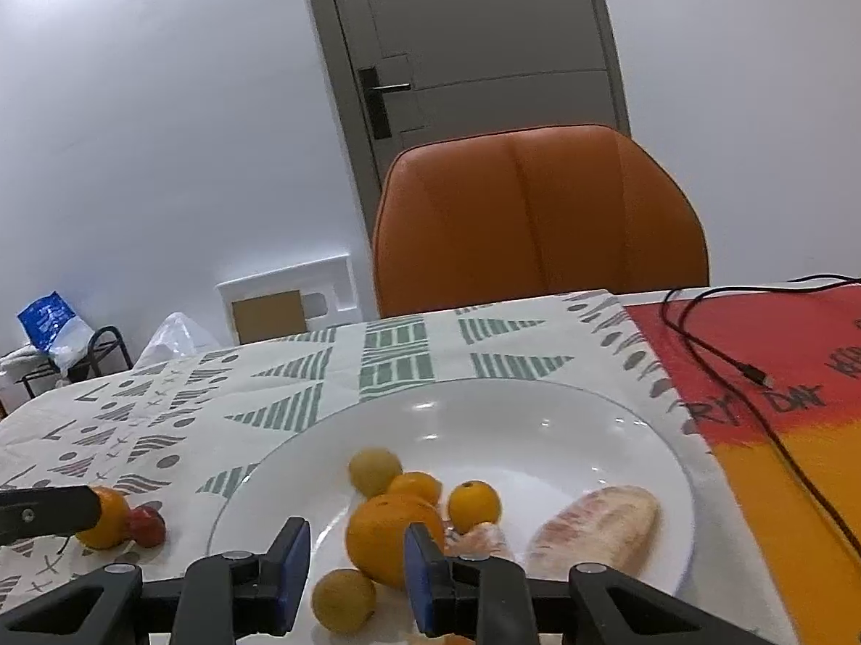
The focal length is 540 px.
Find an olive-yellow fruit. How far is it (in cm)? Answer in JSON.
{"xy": [345, 593], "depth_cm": 20.8}
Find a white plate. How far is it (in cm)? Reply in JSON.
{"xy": [547, 442], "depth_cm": 26.8}
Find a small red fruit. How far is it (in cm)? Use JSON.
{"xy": [148, 527], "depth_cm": 29.4}
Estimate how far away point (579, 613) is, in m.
0.08
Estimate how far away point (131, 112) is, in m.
1.55
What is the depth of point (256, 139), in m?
1.58
